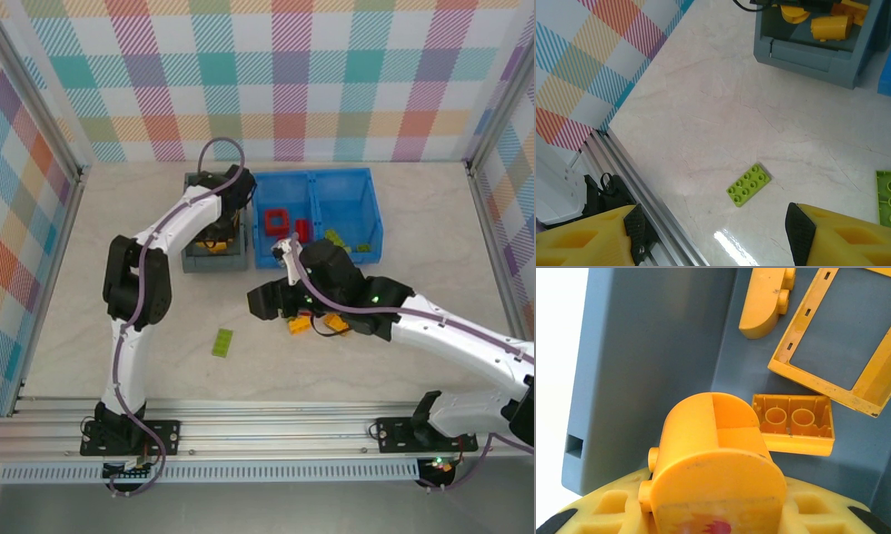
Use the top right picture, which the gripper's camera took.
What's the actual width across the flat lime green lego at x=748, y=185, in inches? 1.3 inches
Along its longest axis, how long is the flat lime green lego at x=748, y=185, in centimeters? 6.5 centimeters
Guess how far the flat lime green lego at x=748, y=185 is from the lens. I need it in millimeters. 314 millimeters
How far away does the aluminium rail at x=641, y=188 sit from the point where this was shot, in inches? 17.5 inches
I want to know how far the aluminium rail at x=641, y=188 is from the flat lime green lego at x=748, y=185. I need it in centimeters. 23.9 centimeters
